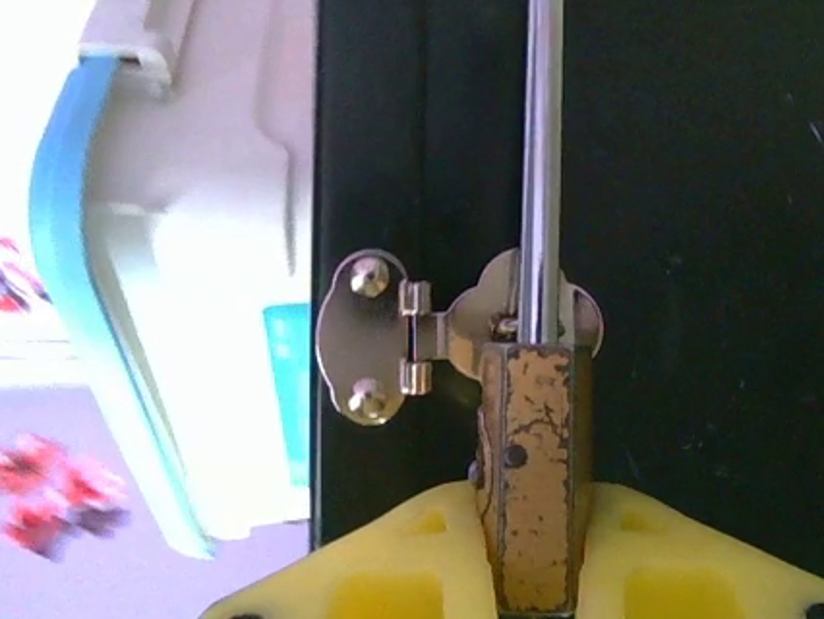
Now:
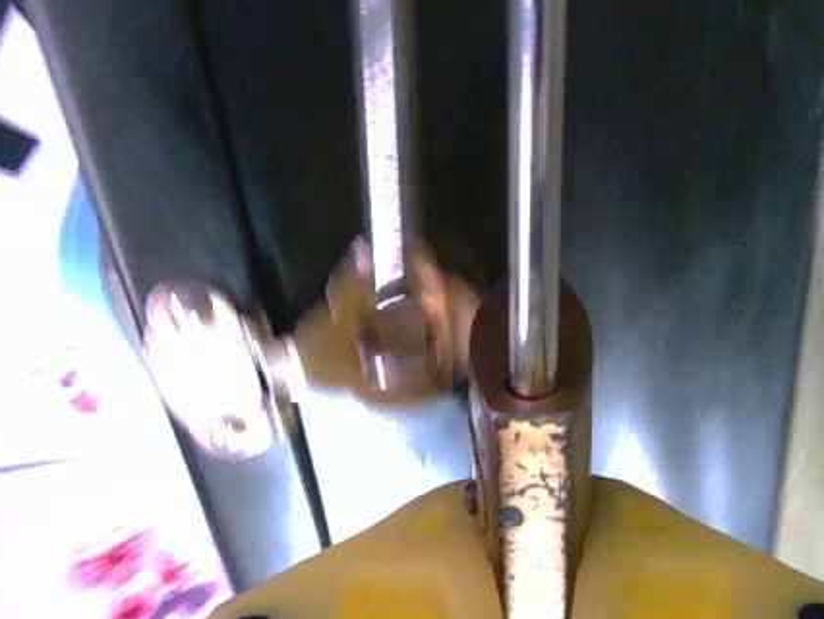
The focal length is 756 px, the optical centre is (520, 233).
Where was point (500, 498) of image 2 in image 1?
moved
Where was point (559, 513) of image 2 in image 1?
moved
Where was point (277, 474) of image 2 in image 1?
out of view
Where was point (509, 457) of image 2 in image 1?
moved
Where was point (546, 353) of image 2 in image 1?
moved
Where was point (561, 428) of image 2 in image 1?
moved
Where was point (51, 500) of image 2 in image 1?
out of view
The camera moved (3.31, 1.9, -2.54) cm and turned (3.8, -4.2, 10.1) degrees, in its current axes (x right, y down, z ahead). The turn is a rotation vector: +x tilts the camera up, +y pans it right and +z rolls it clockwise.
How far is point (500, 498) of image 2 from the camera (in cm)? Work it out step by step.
Match in image 1: it moved, so can't triangulate
Depth ≈ 7.5 cm
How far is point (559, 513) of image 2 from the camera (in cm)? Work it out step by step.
Match in image 1: it moved, so can't triangulate
Depth ≈ 7.4 cm
